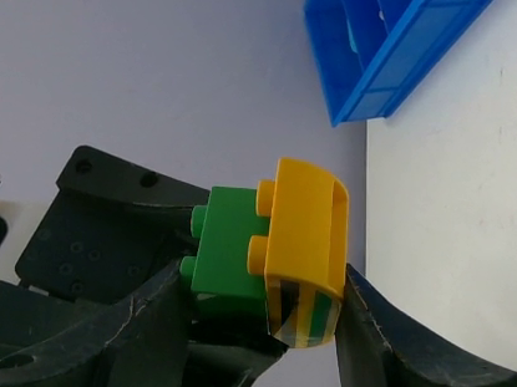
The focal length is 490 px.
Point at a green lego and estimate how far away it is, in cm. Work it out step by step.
Location: (217, 276)
Opposite edges: (222, 318), (226, 187)
Size in the image = sqrt((226 - 222)^2 + (318 - 187)^2) = 131 px
Real size: about 3.4 cm
Distance from the camera = focal length * real size / size in the image = 490 * 3.4 / 131 = 12.7 cm
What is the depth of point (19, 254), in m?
0.215
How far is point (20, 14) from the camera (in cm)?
63.9
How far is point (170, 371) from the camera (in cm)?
11.5
